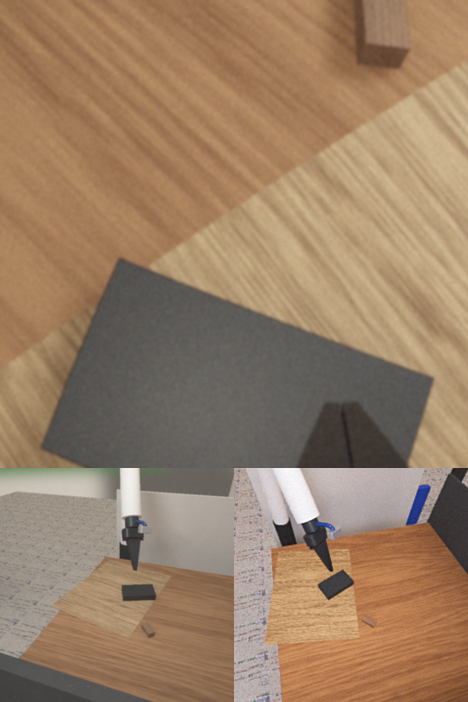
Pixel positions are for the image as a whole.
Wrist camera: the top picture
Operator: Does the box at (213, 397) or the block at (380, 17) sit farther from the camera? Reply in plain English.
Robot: For the box at (213, 397) versus the block at (380, 17), the deeper object is the block.
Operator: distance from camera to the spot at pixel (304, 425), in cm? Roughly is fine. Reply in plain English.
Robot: The spot at pixel (304, 425) lies at roughly 22 cm from the camera.
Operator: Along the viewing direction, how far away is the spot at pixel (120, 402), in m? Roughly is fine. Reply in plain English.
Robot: Relative to the camera, the spot at pixel (120, 402) sits at a depth of 0.22 m.
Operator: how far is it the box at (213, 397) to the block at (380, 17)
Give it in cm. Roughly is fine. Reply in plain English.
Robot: A string stretched from the box at (213, 397) to the block at (380, 17) would measure 20 cm.
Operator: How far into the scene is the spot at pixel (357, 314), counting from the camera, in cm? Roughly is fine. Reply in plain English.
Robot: From the lens, the spot at pixel (357, 314) is about 27 cm away.
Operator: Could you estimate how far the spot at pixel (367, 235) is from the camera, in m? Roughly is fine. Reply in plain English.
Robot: From the lens, the spot at pixel (367, 235) is about 0.28 m away.
